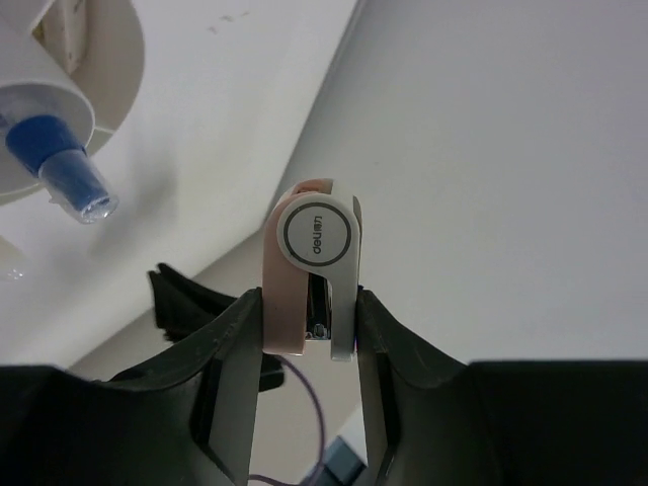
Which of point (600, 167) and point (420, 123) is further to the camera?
point (420, 123)

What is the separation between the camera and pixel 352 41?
2.002 feet

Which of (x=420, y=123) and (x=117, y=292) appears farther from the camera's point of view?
(x=117, y=292)

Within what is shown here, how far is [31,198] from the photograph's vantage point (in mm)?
364

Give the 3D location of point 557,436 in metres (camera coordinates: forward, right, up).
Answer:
(0.029, 0.017, -0.014)

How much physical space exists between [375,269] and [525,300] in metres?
0.331

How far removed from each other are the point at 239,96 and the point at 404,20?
252 mm

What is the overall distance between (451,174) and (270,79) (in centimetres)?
31.5

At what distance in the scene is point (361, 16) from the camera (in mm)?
573

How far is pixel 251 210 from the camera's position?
94.4cm

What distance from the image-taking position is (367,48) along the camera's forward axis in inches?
23.74

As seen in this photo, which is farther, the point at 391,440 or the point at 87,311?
the point at 87,311

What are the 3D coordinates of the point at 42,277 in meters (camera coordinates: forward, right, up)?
(0.487, -0.354, -0.043)

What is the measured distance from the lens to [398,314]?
0.957 meters

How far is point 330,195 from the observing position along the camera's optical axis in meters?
0.126

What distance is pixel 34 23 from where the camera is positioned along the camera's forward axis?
149 millimetres

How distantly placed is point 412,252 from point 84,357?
0.779 metres
